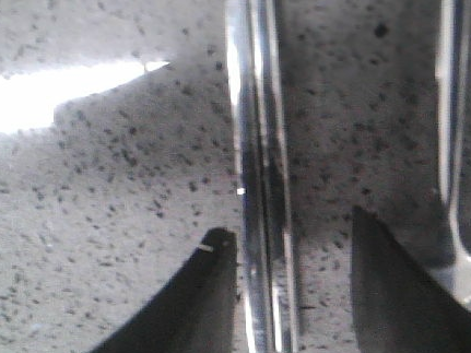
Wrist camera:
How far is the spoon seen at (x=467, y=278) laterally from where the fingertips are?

Close to 5 centimeters to the right.

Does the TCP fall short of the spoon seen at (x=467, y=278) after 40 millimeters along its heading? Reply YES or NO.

NO.

